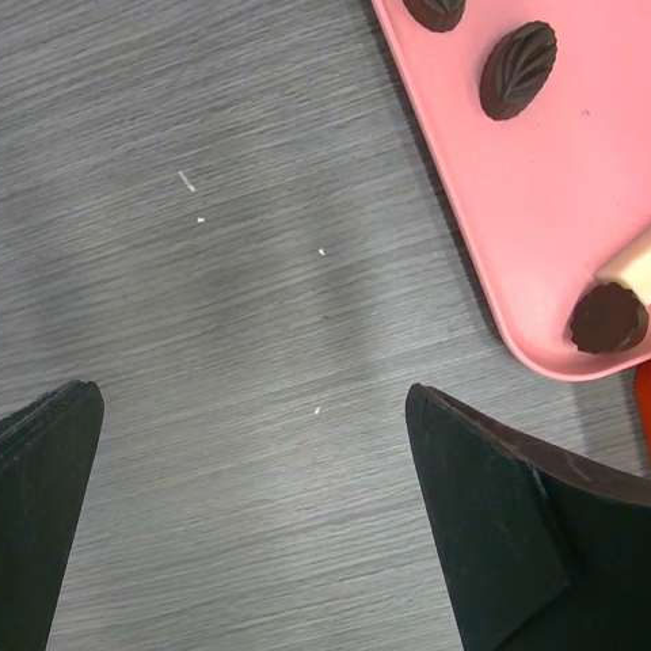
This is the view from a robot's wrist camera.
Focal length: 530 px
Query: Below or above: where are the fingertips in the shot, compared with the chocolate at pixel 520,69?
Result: below
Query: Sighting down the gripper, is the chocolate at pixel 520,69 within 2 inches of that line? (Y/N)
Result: N
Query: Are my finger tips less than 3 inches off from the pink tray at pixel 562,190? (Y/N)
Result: N
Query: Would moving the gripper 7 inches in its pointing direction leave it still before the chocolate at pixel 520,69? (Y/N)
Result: N
